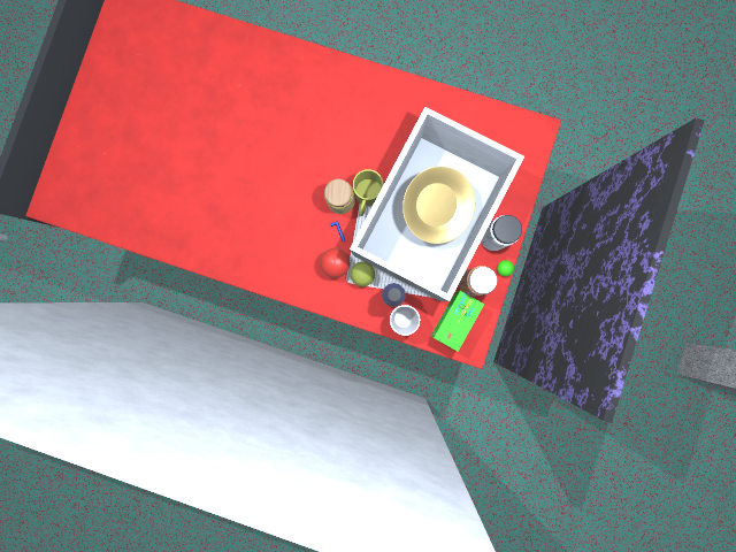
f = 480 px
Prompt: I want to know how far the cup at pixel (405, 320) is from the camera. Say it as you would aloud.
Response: One hundred twenty-eight centimetres.

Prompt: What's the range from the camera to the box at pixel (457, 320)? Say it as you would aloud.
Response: One hundred twenty centimetres.

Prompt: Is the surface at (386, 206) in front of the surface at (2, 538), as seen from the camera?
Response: Yep.

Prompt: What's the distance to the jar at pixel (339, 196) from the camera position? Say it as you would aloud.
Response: One hundred twenty centimetres.

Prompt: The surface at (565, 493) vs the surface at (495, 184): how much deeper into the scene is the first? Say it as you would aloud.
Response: Eighty centimetres.

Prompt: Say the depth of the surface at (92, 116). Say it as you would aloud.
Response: One hundred thirty-four centimetres.

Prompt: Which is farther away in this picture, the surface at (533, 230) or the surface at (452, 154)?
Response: The surface at (533, 230).

